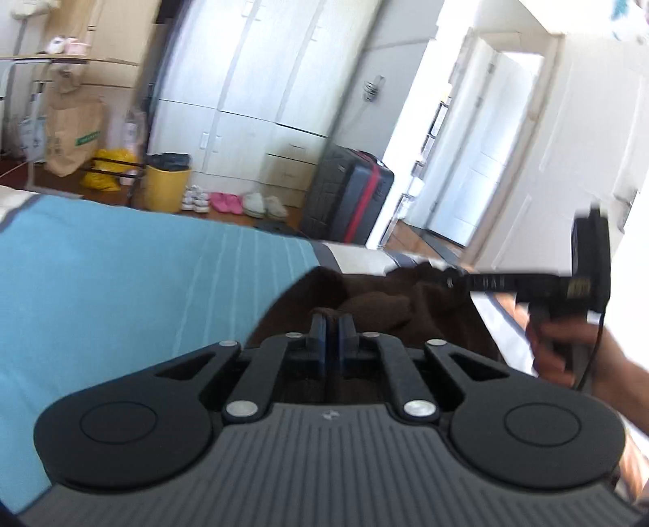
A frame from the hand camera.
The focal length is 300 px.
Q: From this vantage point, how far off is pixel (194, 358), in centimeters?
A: 7.9 centimeters
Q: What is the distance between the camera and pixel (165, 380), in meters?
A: 0.063 meters
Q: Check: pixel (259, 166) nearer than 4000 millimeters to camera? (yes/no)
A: Yes
